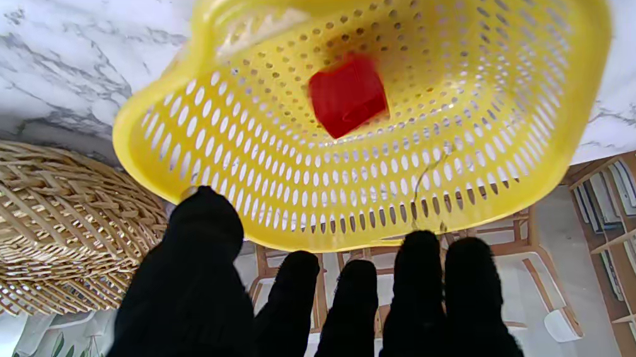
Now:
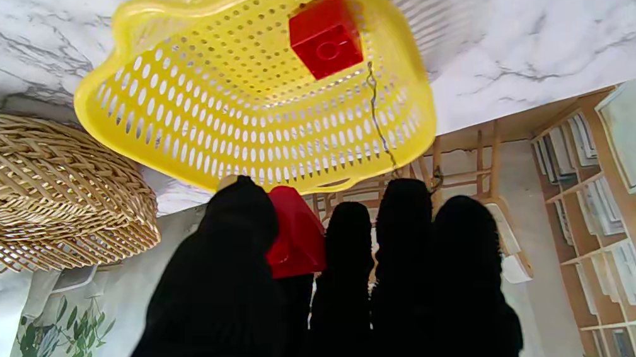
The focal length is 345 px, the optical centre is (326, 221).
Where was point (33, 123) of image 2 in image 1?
[52, 154]
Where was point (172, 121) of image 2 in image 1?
[222, 157]
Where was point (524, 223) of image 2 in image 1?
[567, 275]
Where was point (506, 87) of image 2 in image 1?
[598, 131]
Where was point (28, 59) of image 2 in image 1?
[56, 79]
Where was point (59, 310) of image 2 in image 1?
[55, 348]
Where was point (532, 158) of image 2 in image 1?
[573, 205]
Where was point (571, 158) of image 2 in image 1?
[615, 206]
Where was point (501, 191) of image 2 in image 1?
[541, 239]
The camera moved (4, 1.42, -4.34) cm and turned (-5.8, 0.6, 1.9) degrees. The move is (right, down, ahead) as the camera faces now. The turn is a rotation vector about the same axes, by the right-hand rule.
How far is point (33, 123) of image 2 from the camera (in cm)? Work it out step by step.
Same point in image 1: (52, 154)
Lens distortion: small
Corrected for the turn = (52, 154) rotated by (5.8, -0.6, -1.9) degrees = (37, 126)
Disparity in x = 37 - 33 = 4 px, too small to triangulate
Depth by eye ≈ 25.2 cm
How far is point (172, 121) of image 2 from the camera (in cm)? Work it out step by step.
Same point in image 1: (222, 157)
Lens distortion: small
Corrected for the turn = (222, 157) rotated by (5.8, -0.6, -1.9) degrees = (213, 123)
Disparity in x = 213 - 172 = 41 px
Pixels from centre = 213 - 326 = -113 px
Depth = (focal length · move right - pixels from centre · move ahead) / disparity = (345 · 4 - (-113) · (-4.34)) / 41 = (1380 - 490.42) / 41 = 889.58 / 41 = 21.7 cm
